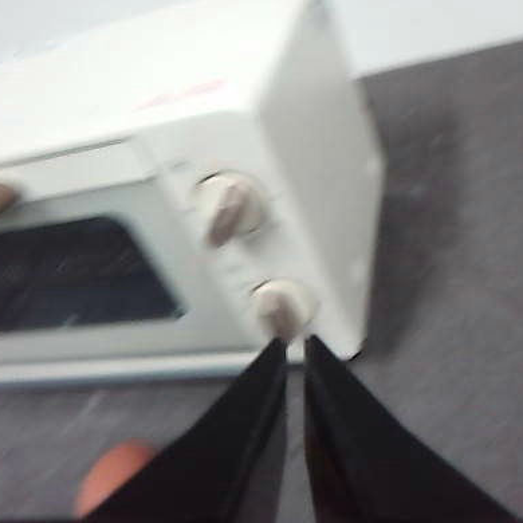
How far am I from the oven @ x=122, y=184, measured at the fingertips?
20.8 cm.

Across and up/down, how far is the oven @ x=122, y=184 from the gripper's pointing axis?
Left by 8.7 cm, then down by 2.7 cm.

